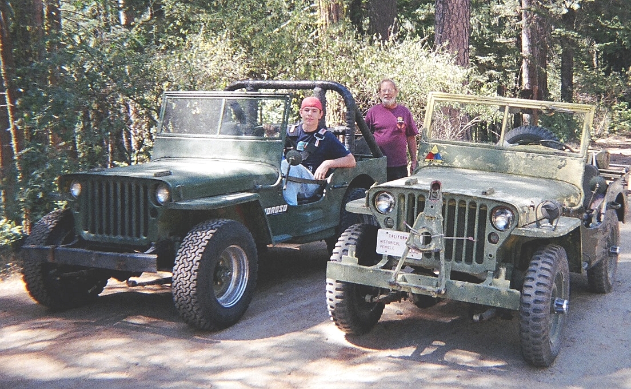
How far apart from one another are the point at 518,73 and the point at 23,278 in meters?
16.0

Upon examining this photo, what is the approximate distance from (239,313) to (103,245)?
131cm

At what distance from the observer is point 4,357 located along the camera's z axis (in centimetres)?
485

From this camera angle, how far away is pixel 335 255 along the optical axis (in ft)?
16.7

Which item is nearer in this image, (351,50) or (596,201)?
(596,201)

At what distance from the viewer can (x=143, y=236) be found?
541 cm

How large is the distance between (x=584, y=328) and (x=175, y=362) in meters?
3.30

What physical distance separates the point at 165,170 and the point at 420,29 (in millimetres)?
13089

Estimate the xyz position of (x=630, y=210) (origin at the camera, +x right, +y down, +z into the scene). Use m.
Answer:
(5.36, 0.28, 11.35)

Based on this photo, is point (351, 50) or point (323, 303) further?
point (351, 50)

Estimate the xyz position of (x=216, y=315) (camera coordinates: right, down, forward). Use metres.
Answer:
(-0.78, 0.95, 5.26)

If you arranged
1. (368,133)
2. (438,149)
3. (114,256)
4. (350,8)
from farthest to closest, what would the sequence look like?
(350,8) > (368,133) > (438,149) > (114,256)

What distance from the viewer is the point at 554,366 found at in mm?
4707

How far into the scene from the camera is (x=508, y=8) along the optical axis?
1831cm

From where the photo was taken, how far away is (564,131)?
20.4 feet

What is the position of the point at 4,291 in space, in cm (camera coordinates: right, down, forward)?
(-303, 94, 650)

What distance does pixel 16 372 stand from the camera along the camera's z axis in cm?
457

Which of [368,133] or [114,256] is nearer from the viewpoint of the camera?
[114,256]

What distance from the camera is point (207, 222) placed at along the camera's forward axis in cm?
546

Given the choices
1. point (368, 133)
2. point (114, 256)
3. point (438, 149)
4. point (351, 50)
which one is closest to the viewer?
point (114, 256)

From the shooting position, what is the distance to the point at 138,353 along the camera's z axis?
4.89 m

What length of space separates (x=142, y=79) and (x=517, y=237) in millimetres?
6051

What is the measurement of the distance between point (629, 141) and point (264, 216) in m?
22.4
